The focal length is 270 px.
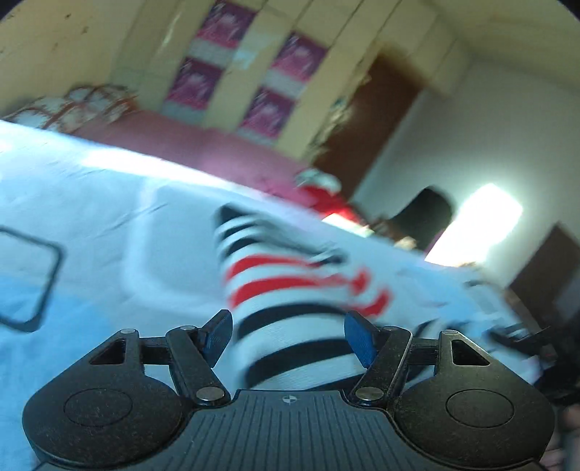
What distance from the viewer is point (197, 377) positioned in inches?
2.70

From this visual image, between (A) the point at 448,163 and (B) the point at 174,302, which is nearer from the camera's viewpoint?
(B) the point at 174,302

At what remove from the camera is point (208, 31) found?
66.70 inches

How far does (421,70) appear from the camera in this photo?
7.688 ft

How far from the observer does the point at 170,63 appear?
5.868 ft

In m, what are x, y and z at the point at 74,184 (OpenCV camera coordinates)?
(-0.307, -0.095, 0.289)

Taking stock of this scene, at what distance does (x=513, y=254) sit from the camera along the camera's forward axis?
2013mm

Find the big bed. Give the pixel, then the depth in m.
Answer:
[90,217], 0.265 m

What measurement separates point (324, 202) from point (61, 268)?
1.382m

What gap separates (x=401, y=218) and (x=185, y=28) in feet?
9.256

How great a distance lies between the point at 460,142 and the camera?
8.343ft

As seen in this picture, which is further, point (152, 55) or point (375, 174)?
point (375, 174)

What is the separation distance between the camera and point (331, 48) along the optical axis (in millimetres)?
2036

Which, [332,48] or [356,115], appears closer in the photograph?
[332,48]

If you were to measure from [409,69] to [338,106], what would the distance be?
1.006m

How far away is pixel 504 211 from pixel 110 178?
299.7 cm

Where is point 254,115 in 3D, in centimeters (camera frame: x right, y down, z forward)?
(-35.2, -128.1, 233.0)

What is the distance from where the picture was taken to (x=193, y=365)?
7.4 centimetres
